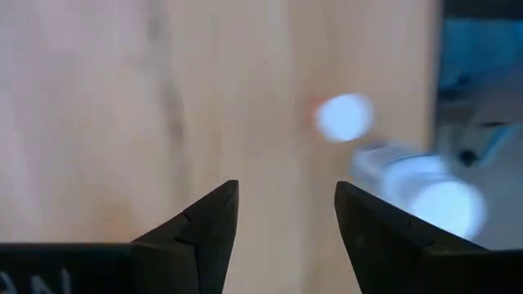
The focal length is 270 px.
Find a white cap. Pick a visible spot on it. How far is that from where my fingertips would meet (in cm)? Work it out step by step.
Where the fingertips would meet: at (288, 195), depth: about 11.0 cm
White cap: at (344, 114), depth: about 14.9 cm
Forward = object depth - fingertip depth = 14.9 - 11.0 = 3.9 cm
Right of the fingertips: about 3.5 cm
Down from the fingertips: about -3.9 cm
Total distance = sqrt(forward^2 + right^2 + down^2) = sqrt(3.9^2 + 3.5^2 + (-3.9)^2) = 6.5 cm
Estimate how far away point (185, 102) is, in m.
0.208
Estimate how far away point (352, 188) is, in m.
0.095
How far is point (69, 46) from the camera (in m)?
0.237
